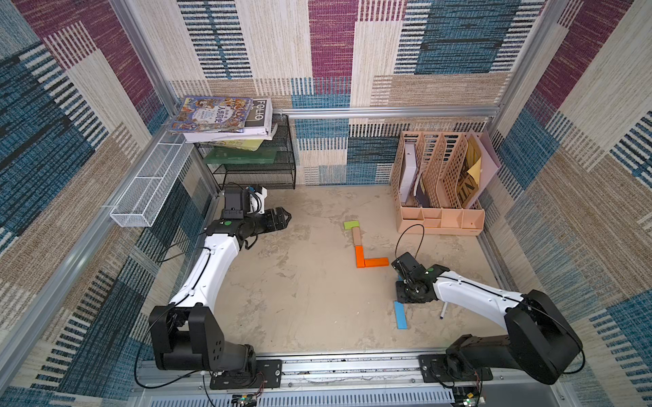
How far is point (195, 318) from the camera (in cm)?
41.3
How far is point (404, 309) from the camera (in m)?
0.866
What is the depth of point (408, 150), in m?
1.058
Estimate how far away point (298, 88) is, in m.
0.899
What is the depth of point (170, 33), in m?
0.761
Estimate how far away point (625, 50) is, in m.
0.567
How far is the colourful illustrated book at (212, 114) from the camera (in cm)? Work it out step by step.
True size ≈ 23.7 cm
Opposite edges: (175, 113), (249, 114)
Size in pixels = √((249 - 175)² + (114 - 113)²) = 74 px
Focal length ≈ 260 px
Distance = focal length × true size / size in pixels = 260 × 23.7 / 74 = 83.3 cm
